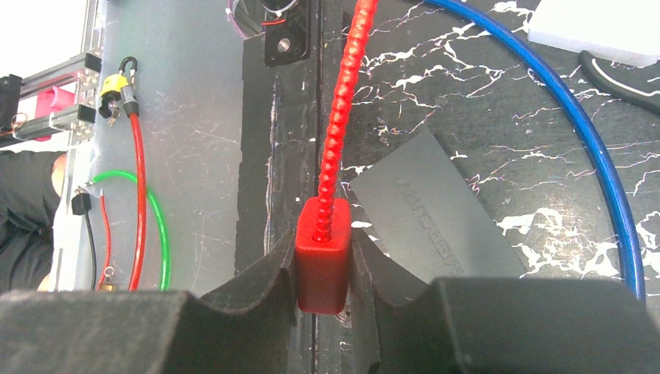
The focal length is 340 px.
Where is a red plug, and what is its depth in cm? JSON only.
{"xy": [321, 257], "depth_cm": 11.1}
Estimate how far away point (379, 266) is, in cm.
9.5
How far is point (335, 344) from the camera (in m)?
0.37
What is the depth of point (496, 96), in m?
0.33
